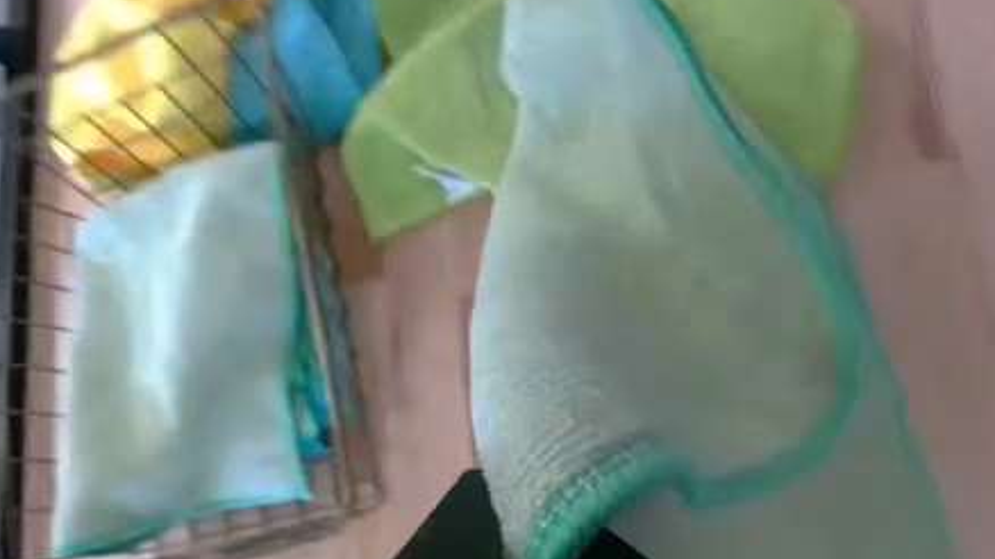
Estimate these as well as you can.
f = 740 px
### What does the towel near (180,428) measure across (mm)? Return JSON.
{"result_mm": 138}

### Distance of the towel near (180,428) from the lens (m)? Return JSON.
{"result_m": 0.417}

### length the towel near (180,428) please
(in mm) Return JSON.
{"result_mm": 207}

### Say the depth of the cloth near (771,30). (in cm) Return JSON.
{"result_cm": 37.7}

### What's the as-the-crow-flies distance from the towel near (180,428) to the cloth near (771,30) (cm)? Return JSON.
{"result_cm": 38.2}

